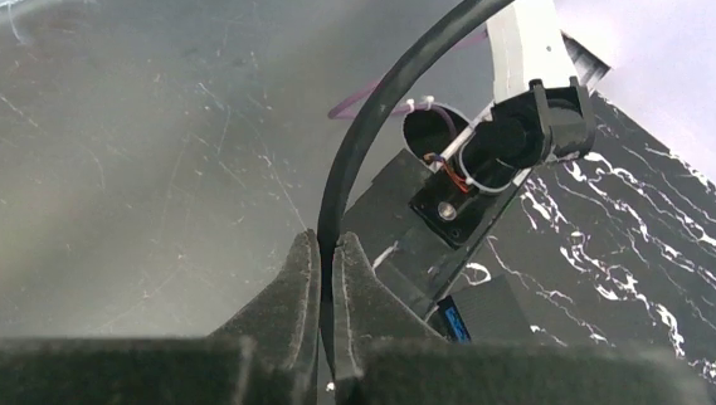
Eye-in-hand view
Need depth of the point at x=145, y=235 from the camera.
Options: 23.2 cm | 11.8 cm | 45.8 cm
Answer: 45.8 cm
which is deeper the point at x=685, y=259 or the point at x=478, y=130
Options: the point at x=685, y=259 | the point at x=478, y=130
Answer: the point at x=685, y=259
Give the 3D distance separating the point at x=364, y=83 and the point at x=478, y=130.
Options: 22.0 cm | 15.4 cm | 10.8 cm | 31.4 cm
Answer: 15.4 cm
Which has the larger depth value, the point at x=276, y=132 or the point at x=665, y=91?
Options: the point at x=276, y=132 | the point at x=665, y=91
Answer: the point at x=665, y=91
Is the gap between the camera and the point at x=558, y=225 smaller than 30 cm?
Options: No | Yes
Answer: No
Distance of the point at x=364, y=83 from the lens?
Options: 33.7 cm | 62.2 cm
Answer: 62.2 cm
